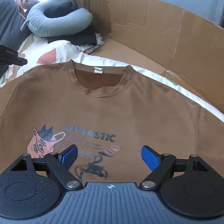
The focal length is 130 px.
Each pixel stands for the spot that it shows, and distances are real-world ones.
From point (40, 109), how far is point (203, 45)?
47.5 centimetres

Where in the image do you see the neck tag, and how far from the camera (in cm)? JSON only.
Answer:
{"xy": [98, 70], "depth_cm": 36.2}

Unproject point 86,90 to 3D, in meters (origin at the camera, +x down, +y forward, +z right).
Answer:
(-0.057, 0.334, -0.069)

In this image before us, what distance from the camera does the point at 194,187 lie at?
4.5 centimetres

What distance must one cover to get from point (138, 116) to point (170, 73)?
0.219m

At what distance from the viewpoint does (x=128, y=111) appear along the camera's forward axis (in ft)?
0.980

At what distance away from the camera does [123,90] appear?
33.2cm

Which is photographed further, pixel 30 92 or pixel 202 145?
pixel 30 92

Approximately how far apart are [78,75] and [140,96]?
0.191 metres

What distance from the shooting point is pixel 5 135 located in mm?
274

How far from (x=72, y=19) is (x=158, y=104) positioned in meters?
0.427

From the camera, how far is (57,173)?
0.064m

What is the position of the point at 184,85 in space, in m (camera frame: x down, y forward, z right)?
(-0.086, 0.358, 0.232)

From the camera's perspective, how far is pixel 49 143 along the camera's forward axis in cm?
26.6

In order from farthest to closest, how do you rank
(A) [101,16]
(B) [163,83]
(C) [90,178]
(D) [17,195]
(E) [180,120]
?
(A) [101,16] → (B) [163,83] → (E) [180,120] → (C) [90,178] → (D) [17,195]

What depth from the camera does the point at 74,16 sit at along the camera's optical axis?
368 millimetres

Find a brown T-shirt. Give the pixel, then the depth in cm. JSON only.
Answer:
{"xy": [130, 107], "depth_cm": 30.5}

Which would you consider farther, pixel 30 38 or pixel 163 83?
pixel 30 38

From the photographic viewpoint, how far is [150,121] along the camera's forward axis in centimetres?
28.3
